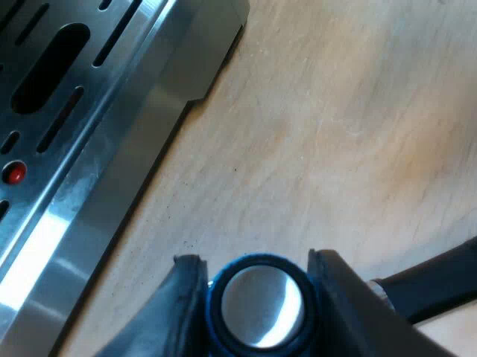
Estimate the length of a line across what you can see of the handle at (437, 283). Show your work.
Real size ≈ 2.3 cm
Edges: (427, 260), (448, 309)
Size in pixels = sqrt((448 - 427)^2 + (309 - 260)^2) = 53 px
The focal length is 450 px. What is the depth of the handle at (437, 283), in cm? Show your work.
Depth = focal length * real size / size in pixels = 450 * 2.3 / 53 = 19.5 cm
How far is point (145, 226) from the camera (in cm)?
23.8
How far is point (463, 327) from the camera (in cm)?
20.2
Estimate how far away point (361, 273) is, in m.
0.216
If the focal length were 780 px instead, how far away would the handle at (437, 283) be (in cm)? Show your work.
Depth = focal length * real size / size in pixels = 780 * 2.3 / 53 = 33.8 cm
